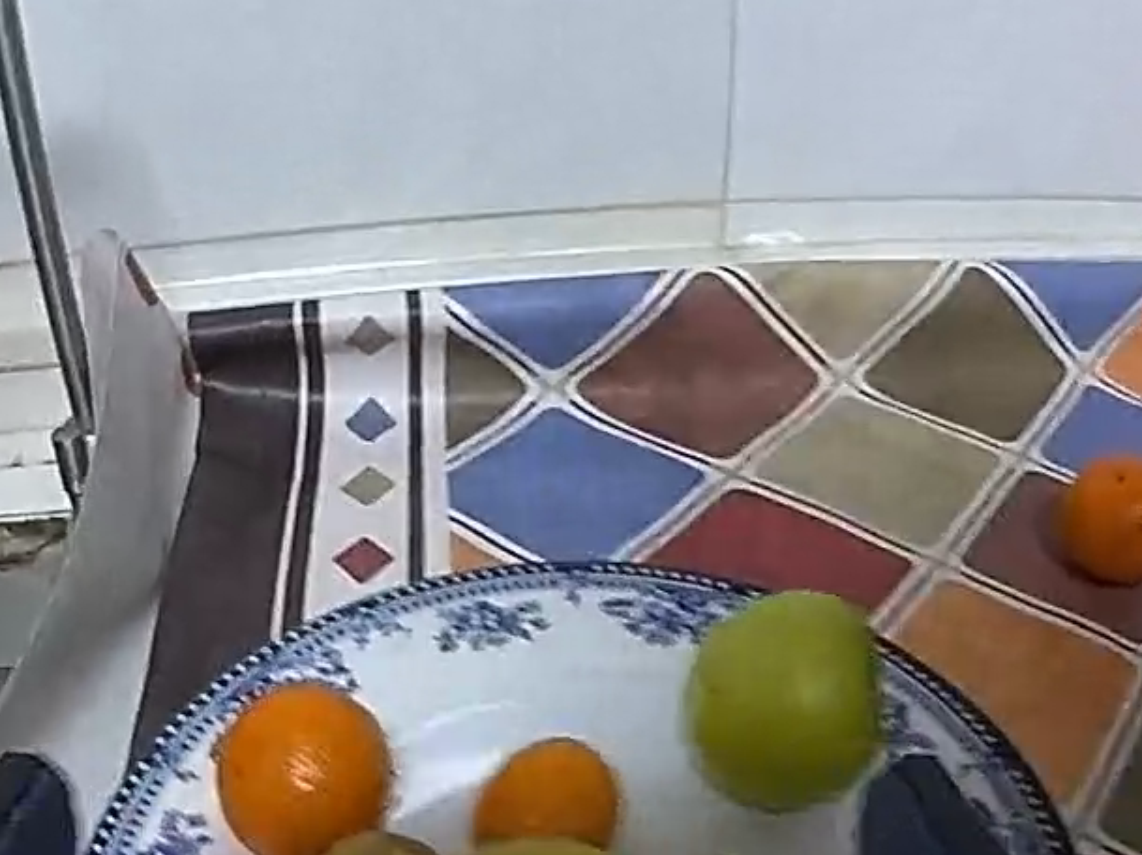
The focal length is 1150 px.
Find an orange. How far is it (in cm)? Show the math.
Position in the image: (297, 764)
Endpoints: (225, 816), (378, 722)
Apparent size = √((378 - 225)² + (816 - 722)²) = 180 px
Actual size ≈ 3.9 cm
Depth = focal length × actual size / apparent size = 1150 × 3.9 / 180 = 24.9 cm
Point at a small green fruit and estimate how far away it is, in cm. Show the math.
Position in the image: (786, 672)
Endpoints: (686, 703), (876, 699)
Apparent size = √((876 - 686)² + (703 - 699)²) = 190 px
Actual size ≈ 4.2 cm
Depth = focal length × actual size / apparent size = 1150 × 4.2 / 190 = 25.4 cm
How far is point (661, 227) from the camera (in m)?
0.418
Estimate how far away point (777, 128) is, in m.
0.400
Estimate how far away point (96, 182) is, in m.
0.385
